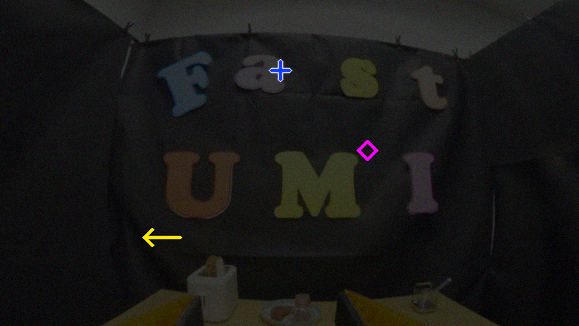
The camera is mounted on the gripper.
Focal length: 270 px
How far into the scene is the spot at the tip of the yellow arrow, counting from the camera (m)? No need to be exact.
0.99
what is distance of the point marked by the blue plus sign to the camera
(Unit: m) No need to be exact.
1.31
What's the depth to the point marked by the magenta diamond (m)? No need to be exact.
1.20
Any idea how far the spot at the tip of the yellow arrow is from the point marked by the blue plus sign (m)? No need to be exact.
1.09
